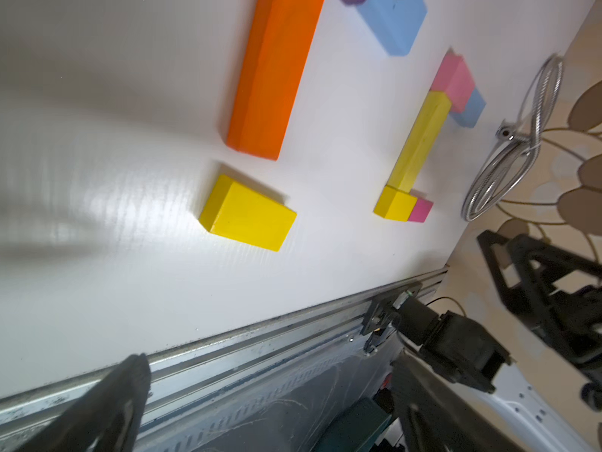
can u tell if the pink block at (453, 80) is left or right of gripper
right
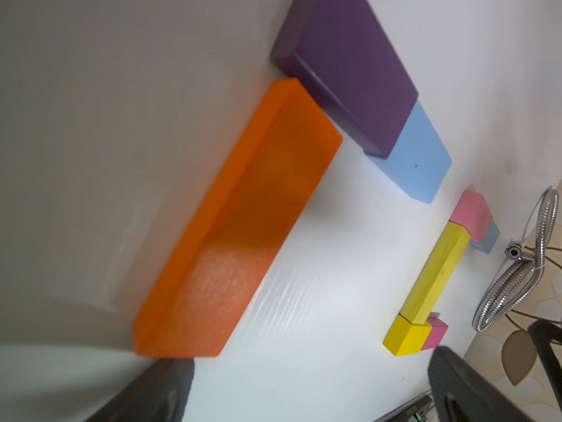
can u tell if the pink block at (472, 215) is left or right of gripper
right
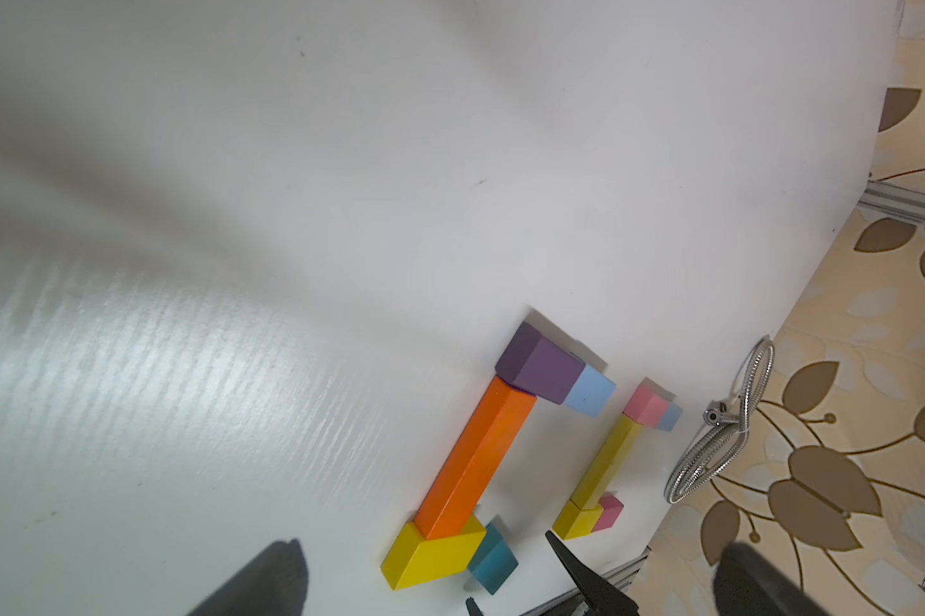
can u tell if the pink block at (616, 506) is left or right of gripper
right
